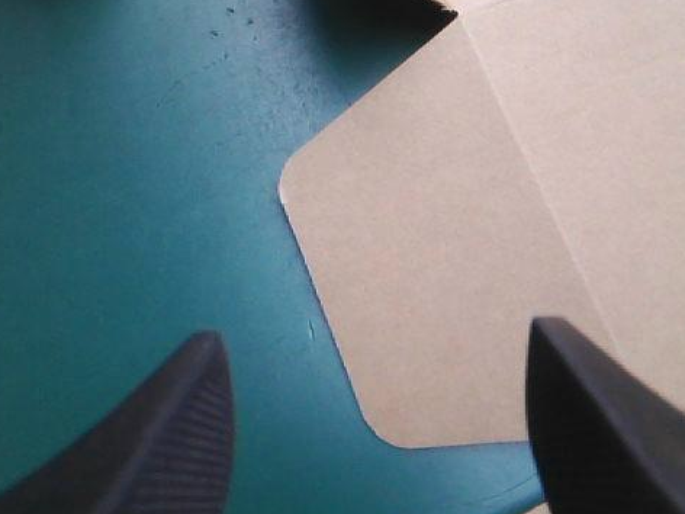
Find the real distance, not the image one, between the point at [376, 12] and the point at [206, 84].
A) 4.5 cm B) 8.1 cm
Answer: B) 8.1 cm
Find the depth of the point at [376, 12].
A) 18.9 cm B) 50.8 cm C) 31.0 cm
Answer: C) 31.0 cm
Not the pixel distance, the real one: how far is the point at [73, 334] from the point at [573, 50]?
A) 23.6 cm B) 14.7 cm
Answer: A) 23.6 cm
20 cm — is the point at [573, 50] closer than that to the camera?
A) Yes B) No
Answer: B) No
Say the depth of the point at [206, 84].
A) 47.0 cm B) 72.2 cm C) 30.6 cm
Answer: C) 30.6 cm
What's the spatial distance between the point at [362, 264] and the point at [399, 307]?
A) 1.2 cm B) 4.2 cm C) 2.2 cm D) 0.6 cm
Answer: C) 2.2 cm
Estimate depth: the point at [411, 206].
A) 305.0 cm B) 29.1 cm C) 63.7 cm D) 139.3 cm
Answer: B) 29.1 cm
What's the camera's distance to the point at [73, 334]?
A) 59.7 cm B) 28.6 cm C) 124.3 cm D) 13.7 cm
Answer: B) 28.6 cm
